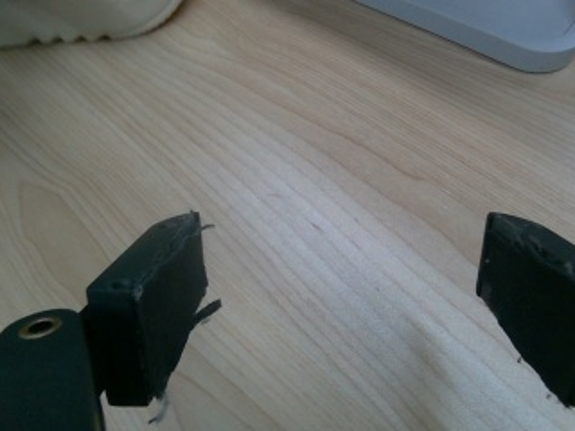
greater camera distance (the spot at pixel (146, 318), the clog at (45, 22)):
The clog at (45, 22)
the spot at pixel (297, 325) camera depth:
148 mm
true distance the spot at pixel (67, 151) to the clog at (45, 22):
99 mm
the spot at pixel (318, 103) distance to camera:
201 mm
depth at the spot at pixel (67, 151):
210 mm
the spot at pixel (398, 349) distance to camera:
139 mm
